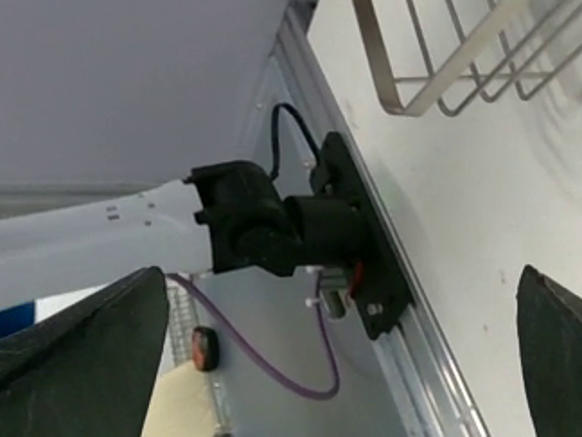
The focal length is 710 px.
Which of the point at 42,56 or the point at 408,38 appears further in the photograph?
the point at 42,56

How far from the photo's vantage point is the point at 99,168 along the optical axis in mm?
912

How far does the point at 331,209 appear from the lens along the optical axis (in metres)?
0.61

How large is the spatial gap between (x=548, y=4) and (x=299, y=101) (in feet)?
1.24

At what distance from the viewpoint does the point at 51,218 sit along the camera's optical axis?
54.8 centimetres

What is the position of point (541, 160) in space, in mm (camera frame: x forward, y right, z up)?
(423, 154, 35)

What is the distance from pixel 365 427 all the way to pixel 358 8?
383mm

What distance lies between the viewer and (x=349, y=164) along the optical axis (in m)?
0.65

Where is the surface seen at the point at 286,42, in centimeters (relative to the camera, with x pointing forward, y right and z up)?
(79.3, -0.4, 19.7)

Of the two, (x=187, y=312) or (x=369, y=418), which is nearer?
(x=369, y=418)

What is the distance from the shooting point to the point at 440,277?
0.53 metres

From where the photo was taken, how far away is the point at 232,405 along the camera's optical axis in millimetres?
988

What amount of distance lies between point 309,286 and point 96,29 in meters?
0.35

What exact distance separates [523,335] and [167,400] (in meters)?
1.15

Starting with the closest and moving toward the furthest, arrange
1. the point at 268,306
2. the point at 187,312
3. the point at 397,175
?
the point at 397,175 → the point at 268,306 → the point at 187,312

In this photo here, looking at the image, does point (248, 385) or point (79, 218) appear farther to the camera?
point (248, 385)

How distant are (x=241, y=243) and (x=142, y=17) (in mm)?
333

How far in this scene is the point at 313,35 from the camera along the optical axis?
2.422 ft

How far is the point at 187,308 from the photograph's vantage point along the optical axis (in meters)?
1.18

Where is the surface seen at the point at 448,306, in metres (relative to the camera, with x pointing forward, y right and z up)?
(0.517, 0.116, -0.065)

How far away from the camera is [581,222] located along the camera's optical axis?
393 millimetres

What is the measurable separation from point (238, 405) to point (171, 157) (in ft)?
1.12

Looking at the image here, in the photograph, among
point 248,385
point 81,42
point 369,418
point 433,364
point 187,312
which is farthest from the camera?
point 187,312
